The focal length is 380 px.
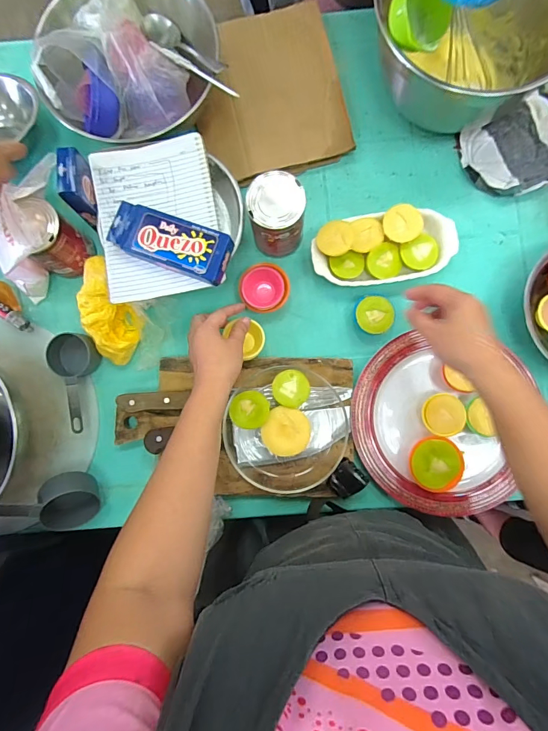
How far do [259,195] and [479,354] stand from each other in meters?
0.306

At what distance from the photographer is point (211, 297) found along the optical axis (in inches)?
21.75

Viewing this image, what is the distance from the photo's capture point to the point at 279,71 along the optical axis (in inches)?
22.59

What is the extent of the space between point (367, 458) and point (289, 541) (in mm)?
186

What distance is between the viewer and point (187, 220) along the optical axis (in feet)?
1.516

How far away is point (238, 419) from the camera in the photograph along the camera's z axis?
1.590ft

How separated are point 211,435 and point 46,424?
0.295m

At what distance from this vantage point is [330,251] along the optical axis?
52.1 cm

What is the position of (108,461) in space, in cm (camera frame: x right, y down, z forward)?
(-24.0, 13.9, 54.7)

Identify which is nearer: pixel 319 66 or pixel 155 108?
pixel 155 108

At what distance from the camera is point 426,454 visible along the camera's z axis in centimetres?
49.6

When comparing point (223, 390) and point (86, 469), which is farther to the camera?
point (86, 469)

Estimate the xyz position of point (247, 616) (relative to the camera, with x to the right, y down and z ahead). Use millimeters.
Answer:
(-17, 158, 237)

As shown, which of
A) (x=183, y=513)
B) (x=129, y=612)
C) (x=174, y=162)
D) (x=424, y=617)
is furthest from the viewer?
(x=174, y=162)

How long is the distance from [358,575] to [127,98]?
2.016ft

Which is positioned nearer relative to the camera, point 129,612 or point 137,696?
point 137,696

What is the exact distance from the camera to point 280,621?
0.224 m

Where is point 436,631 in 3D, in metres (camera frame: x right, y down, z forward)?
(0.089, 0.147, 0.208)

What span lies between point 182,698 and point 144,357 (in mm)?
420

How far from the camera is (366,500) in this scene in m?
0.523

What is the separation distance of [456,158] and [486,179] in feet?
0.179

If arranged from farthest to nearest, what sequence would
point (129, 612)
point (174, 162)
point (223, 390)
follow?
point (174, 162) > point (223, 390) > point (129, 612)

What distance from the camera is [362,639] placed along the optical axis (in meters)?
0.211
